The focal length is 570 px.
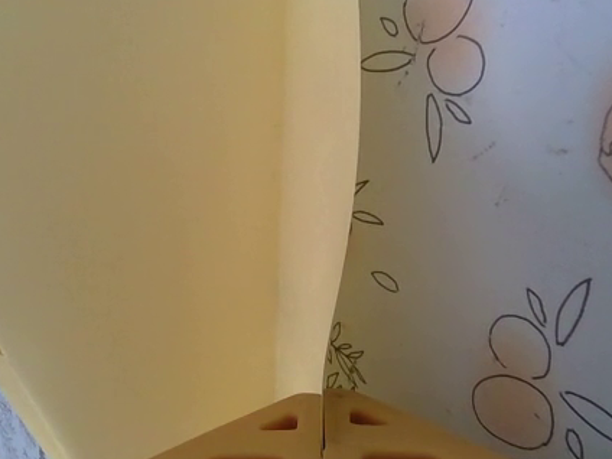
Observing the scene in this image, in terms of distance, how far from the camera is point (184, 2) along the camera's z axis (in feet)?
0.297

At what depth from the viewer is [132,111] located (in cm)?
9.1

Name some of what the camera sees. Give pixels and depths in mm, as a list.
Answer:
- paper plane (117,129): 90 mm

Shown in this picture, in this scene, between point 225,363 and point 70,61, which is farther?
point 225,363

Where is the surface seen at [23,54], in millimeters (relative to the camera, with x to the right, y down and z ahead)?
(-41, -25, 82)

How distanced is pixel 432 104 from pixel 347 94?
16 mm

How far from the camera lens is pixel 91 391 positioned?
9.9 cm

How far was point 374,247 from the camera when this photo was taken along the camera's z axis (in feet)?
0.324

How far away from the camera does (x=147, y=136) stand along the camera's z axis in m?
0.093

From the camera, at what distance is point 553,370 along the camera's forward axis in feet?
0.254

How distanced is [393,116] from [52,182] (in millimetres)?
54

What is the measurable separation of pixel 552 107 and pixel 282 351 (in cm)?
6.7

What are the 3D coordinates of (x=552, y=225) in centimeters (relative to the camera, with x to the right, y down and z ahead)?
(3.3, 0.0, 7.5)

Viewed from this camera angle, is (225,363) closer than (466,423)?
No

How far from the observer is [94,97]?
0.088 metres

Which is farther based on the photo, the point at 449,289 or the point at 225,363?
the point at 225,363

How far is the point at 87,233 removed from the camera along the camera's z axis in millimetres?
91

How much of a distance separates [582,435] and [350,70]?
2.56 inches
